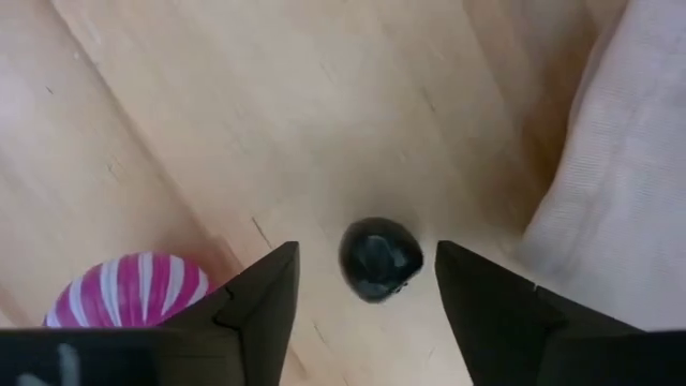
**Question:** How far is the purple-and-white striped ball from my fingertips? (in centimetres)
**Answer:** 8 centimetres.

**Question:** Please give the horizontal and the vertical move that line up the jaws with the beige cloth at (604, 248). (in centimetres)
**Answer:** Right: 6 centimetres, up: 1 centimetre.

